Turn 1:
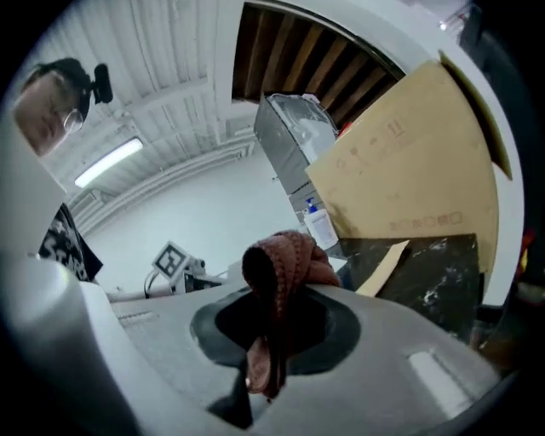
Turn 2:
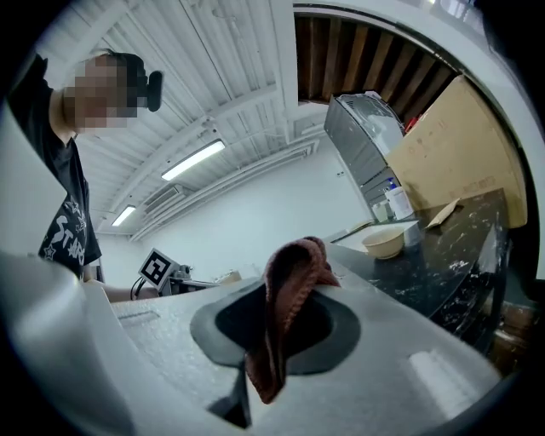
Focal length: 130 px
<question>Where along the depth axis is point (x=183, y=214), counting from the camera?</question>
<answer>10.2 feet</answer>
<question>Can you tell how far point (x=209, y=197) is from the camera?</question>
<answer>10.0 feet</answer>
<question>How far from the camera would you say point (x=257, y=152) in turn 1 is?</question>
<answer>9.5 feet</answer>
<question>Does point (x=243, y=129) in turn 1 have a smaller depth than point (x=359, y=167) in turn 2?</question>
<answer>nope</answer>
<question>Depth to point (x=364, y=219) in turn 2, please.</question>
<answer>8.3 feet</answer>
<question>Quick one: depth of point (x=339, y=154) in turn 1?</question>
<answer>1.1 feet</answer>
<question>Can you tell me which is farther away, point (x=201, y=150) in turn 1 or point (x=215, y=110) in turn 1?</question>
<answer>point (x=201, y=150) in turn 1</answer>
